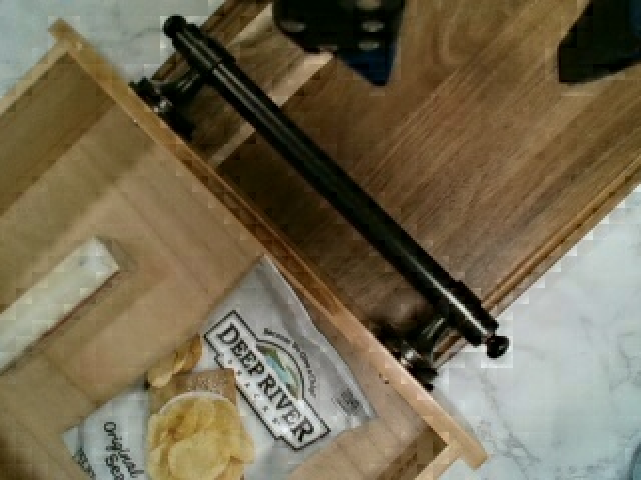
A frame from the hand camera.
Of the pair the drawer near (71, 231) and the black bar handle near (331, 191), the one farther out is the drawer.
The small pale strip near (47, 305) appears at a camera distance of 434 millimeters.
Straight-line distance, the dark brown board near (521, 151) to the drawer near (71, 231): 339 millimeters.
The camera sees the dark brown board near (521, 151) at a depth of 445 millimeters.
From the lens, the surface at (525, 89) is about 448 millimeters away.
